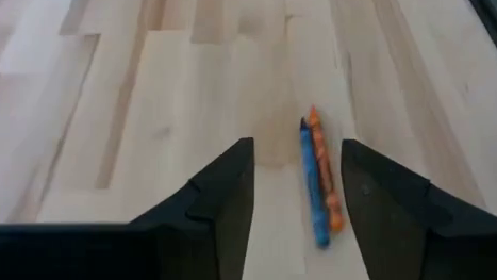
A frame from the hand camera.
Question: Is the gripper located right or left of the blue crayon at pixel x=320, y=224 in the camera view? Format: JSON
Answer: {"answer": "left"}

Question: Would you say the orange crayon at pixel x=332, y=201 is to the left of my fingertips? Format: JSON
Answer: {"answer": false}

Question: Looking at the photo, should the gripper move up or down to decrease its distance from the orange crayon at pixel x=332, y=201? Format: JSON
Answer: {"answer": "down"}

